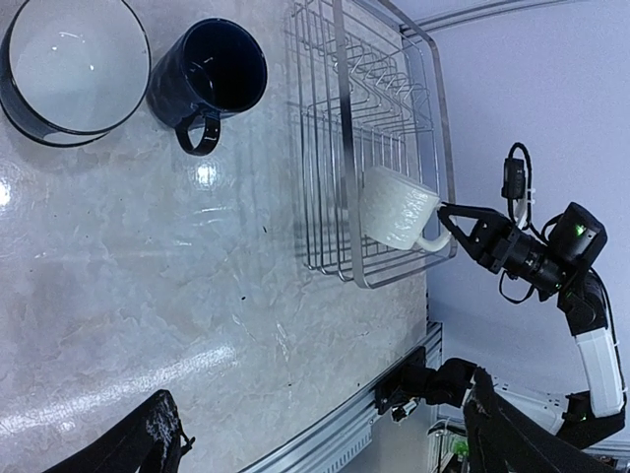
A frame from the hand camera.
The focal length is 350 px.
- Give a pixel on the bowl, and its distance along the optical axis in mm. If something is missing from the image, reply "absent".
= 74,64, 230 mm
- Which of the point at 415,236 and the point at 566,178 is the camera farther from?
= point at 566,178
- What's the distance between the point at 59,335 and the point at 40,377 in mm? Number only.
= 43
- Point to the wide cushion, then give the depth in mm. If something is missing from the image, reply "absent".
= absent
